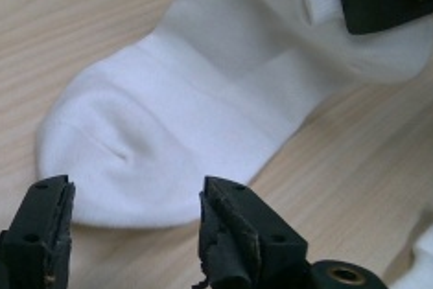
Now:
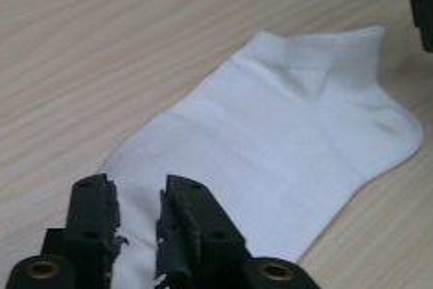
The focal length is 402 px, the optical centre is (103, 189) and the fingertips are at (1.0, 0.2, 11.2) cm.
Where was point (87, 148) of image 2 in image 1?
[27, 107]
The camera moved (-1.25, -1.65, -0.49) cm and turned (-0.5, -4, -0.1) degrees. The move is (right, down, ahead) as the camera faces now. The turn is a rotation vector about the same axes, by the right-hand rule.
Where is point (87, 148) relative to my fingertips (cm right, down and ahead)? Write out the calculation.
Same point in image 1: (27, 107)
Lens distortion: small
Corrected for the turn = (27, 107) rotated by (0.5, 4, 0.1) degrees = (56, 104)
Disparity in y = 104 − 148 = -44 px
Pixels from centre = 104 − 189 = -85 px
Depth = (focal length × move down − pixels from centre × move ahead) ÷ disparity = (402 × (-1.65) − (-85) × (-0.49)) ÷ (-44) = (-663.3 − 41.65) ÷ (-44) = -704.95 ÷ (-44) = 16.0 cm
Right of the camera = (x − centre x) × depth ÷ focal length = (87 − 103) × 16.0 ÷ 402 = -0.6 cm
Down from the camera = (y − centre y) × depth ÷ focal length = (148 − 189) × 16.0 ÷ 402 = -1.6 cm
From the fingertips = (right, down, depth) − fingertips = (-0.6, -1.6, 16.0) − (1.0, 0.2, 11.2) = (-1.6, -1.8, 4.8) cm
If I closed now, would that point be between the fingertips? no
